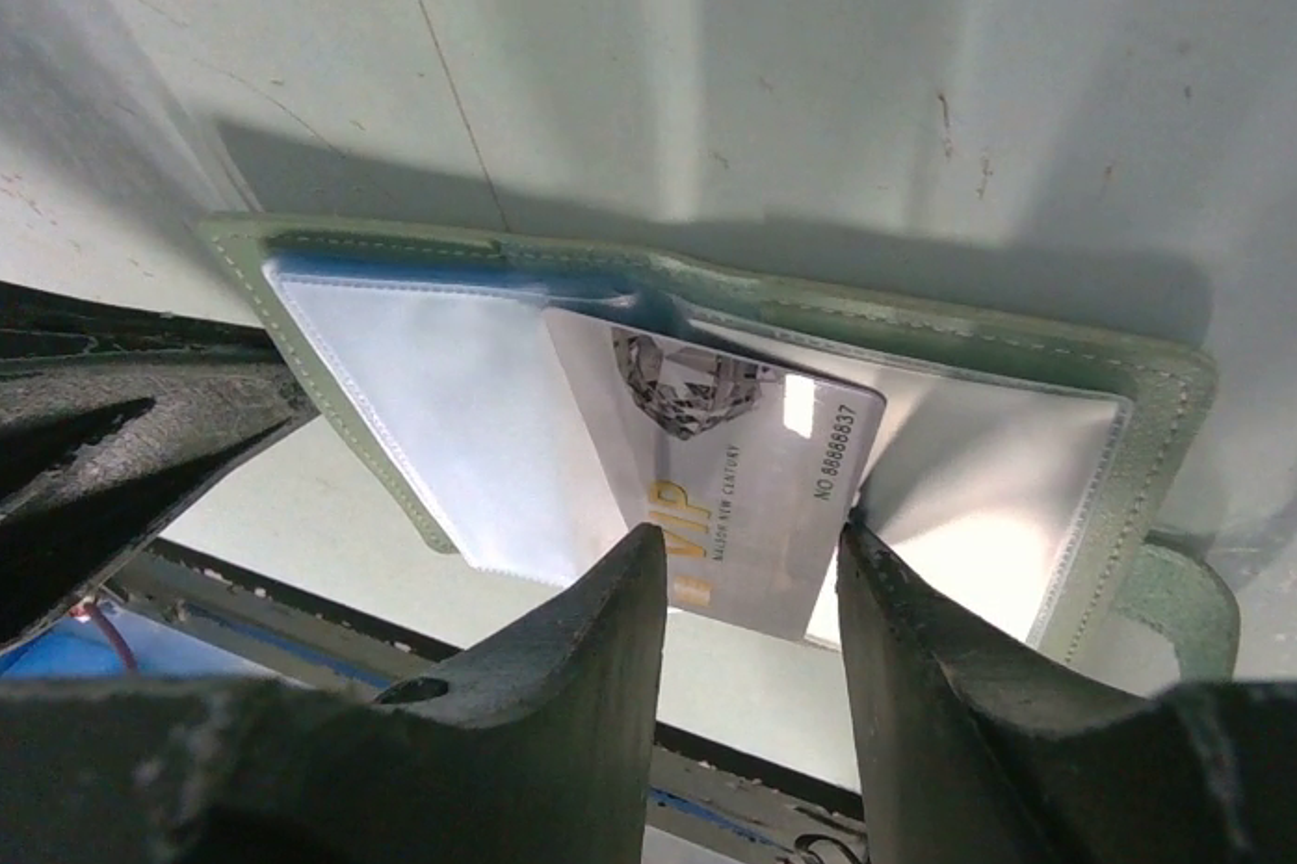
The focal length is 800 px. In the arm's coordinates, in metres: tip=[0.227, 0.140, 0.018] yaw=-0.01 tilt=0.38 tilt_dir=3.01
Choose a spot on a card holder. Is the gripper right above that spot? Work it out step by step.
Card holder: at (969, 340)
Going straight down, the gripper lands at: (755, 528)
Offset right in the image ≈ 0.029 m
Offset up in the image ≈ 0.052 m
Image right, in the arm's axes = (cos(yaw), sin(yaw)) = (cos(-0.01), sin(-0.01)) = (1.000, -0.010)
Image up, in the arm's axes = (-sin(yaw), cos(yaw)) = (0.010, 1.000)
Move = offset right × image right + offset up × image up = 0.029 × (1.000, -0.010) + 0.052 × (0.010, 1.000) = (0.030, 0.052) m
Goal = tip + move = (0.227, 0.140) + (0.030, 0.052) = (0.257, 0.192) m
Distance to move = √(0.030² + 0.052²) = 0.060 m
Lined up (within 0.02 m)? 0.060 ≥ 0.02, so no
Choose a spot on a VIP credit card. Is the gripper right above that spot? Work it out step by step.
VIP credit card: at (733, 437)
Going straight down, the gripper lands at: (755, 528)
Offset right in the image ≈ -0.003 m
Offset up in the image ≈ 0.025 m
Image right, in the arm's axes = (cos(yaw), sin(yaw)) = (cos(-0.01), sin(-0.01)) = (1.000, -0.010)
Image up, in the arm's axes = (-sin(yaw), cos(yaw)) = (0.010, 1.000)
Move = offset right × image right + offset up × image up = -0.003 × (1.000, -0.010) + 0.025 × (0.010, 1.000) = (-0.003, 0.025) m
Goal = tip + move = (0.227, 0.140) + (-0.003, 0.025) = (0.224, 0.165) m
Distance to move = √((-0.003)² + 0.025²) = 0.025 m
Lined up (within 0.02 m)? 0.025 ≥ 0.02, so no
